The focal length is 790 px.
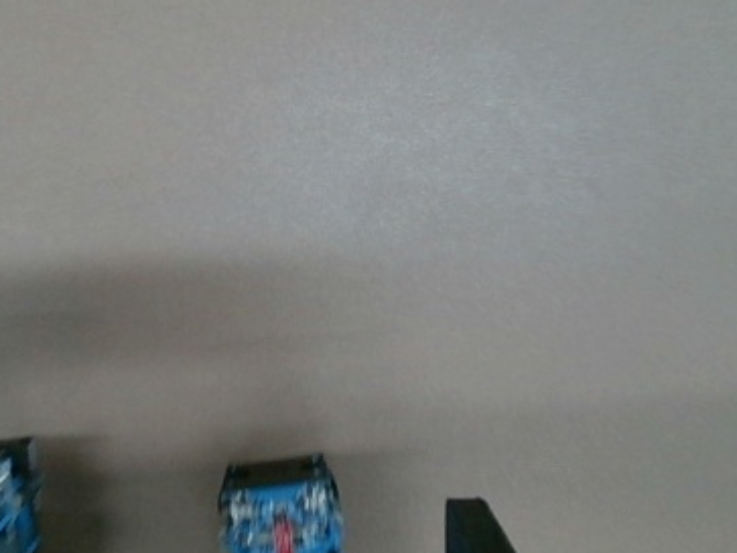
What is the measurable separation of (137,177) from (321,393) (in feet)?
0.301

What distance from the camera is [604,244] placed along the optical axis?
26.4cm

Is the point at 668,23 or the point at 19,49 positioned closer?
the point at 19,49

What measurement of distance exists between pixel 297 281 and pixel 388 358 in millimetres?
39

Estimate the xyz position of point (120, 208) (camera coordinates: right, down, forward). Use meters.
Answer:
(-0.080, -0.022, 0.245)

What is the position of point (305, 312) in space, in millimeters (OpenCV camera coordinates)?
(-21, 11, 255)

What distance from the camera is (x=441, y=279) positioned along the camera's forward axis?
0.850ft

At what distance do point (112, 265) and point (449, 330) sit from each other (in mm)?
111

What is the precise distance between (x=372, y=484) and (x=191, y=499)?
0.059 m

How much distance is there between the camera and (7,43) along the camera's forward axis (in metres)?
0.236

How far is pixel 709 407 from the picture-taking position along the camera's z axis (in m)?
0.273

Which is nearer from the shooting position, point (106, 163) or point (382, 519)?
point (106, 163)

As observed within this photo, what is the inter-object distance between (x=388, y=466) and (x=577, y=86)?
0.137m

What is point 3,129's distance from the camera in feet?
0.782

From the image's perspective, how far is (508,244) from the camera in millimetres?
261

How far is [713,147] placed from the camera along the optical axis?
0.873ft

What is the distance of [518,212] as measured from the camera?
260 millimetres

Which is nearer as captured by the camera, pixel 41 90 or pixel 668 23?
pixel 41 90

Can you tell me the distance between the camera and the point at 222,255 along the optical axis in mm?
250

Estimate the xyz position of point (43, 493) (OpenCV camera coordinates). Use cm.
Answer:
(-10.6, 7.1, 25.0)

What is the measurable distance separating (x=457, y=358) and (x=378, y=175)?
0.064 meters
